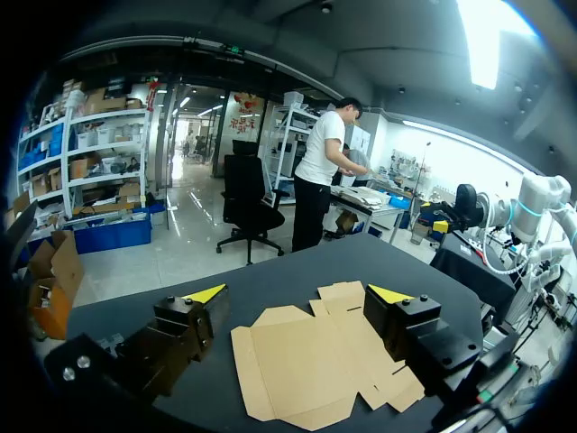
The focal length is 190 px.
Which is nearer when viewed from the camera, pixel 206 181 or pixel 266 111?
pixel 266 111

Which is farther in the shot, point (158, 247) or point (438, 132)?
point (438, 132)

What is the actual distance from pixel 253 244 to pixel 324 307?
1.67 meters

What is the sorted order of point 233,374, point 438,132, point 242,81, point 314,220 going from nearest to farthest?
point 233,374 → point 314,220 → point 242,81 → point 438,132

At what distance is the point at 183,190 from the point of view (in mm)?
3251

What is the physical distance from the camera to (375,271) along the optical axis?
598 mm

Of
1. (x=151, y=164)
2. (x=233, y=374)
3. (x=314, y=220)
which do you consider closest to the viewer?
(x=233, y=374)

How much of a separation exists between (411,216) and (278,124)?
10.865 ft

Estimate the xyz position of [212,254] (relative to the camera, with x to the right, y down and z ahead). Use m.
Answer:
(-0.809, 0.305, 1.680)

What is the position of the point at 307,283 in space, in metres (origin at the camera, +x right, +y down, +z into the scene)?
(0.029, 0.162, 0.488)

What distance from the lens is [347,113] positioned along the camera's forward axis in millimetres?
1292

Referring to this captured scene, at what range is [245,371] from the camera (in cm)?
23.2

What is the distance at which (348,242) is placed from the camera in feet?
2.55

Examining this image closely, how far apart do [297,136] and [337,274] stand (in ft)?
9.52

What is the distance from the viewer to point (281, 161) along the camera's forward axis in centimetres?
283.2

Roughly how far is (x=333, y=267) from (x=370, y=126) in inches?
182.77

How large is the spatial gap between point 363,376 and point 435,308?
12.04 inches

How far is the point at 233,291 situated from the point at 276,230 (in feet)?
6.67

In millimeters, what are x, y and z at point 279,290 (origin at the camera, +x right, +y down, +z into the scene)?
(-43, 166, 443)

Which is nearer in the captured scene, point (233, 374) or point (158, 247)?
point (233, 374)

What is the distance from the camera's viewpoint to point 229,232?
84.89 inches

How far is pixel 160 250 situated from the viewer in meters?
1.51

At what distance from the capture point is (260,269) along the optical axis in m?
0.51
